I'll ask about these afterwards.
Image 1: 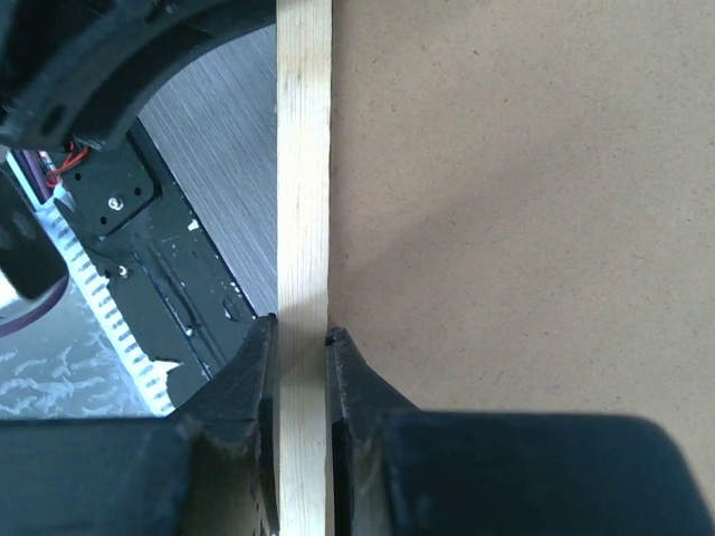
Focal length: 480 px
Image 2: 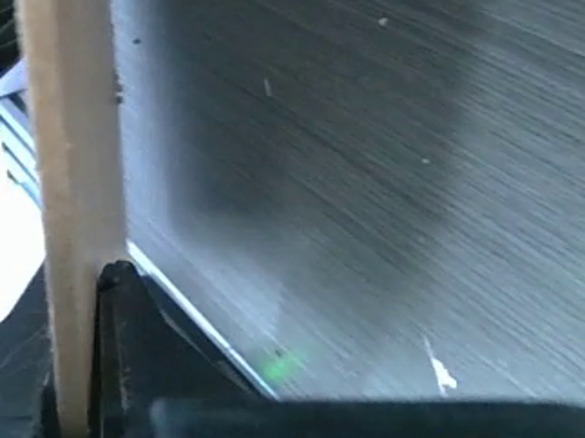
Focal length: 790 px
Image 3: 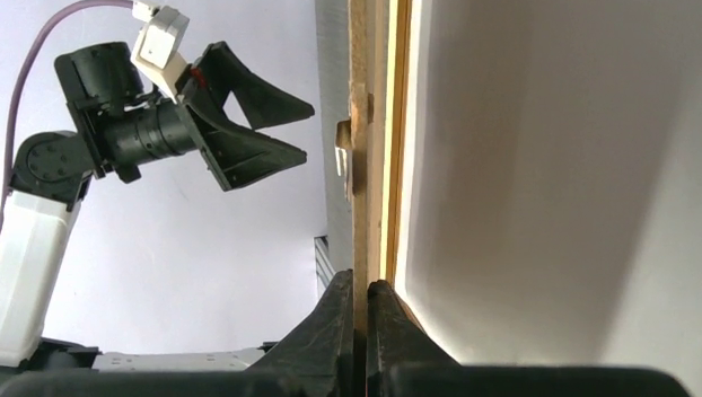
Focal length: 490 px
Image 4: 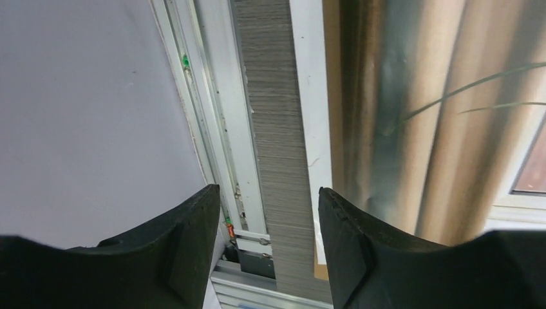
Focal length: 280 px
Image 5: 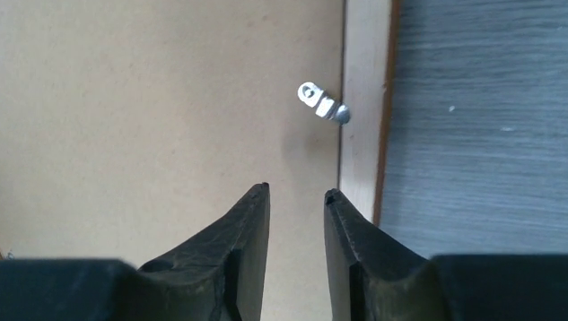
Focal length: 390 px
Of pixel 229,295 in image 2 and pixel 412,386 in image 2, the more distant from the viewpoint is pixel 229,295 in image 2.
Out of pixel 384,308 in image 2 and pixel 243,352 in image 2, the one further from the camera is pixel 243,352 in image 2.
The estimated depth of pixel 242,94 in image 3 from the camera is 53.8 centimeters.
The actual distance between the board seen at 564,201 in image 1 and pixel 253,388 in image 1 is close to 13.7 centimeters.
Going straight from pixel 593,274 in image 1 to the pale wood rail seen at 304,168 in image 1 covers 11.9 centimeters.
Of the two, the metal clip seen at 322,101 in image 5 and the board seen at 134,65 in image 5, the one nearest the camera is the metal clip.
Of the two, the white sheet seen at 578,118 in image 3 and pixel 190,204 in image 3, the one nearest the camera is the white sheet seen at 578,118 in image 3.
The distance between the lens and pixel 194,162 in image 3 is 78.8 centimeters.
